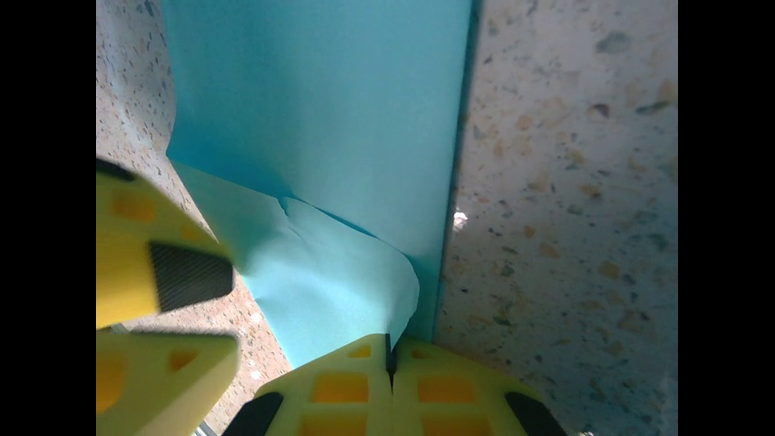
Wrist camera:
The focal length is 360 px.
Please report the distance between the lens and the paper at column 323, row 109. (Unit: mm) It's 78 mm away.
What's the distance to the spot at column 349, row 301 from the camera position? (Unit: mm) Its depth is about 97 mm.
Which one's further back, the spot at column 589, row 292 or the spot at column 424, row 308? The spot at column 424, row 308 is deeper.
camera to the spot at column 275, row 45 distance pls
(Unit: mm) 80 mm.
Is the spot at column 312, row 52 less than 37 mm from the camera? No.
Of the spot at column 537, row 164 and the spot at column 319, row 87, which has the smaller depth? That's the spot at column 537, row 164.
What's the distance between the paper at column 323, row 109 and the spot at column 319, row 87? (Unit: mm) Just about 5 mm.
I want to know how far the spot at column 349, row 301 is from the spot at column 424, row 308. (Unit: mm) About 24 mm.
